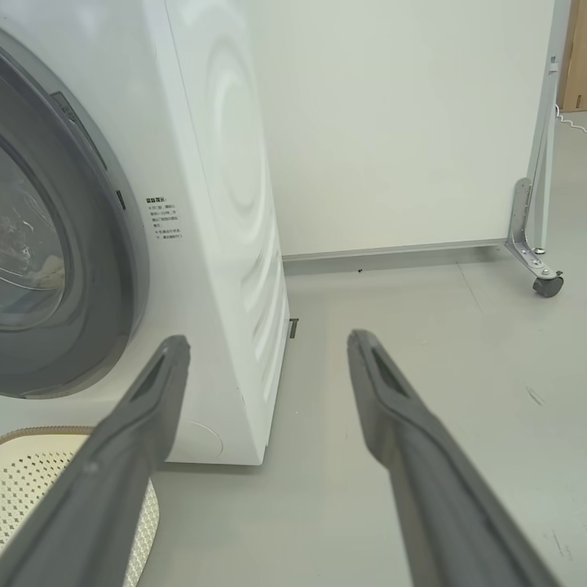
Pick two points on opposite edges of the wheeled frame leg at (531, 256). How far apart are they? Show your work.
True span ≈ 26.0 cm
Endpoints: (513, 199), (545, 297)
Apparent span = √((545 − 513)² + (297 − 199)²) = 103 px
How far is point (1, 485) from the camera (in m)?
0.61
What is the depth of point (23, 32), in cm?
34.0
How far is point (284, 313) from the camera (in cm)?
91.2
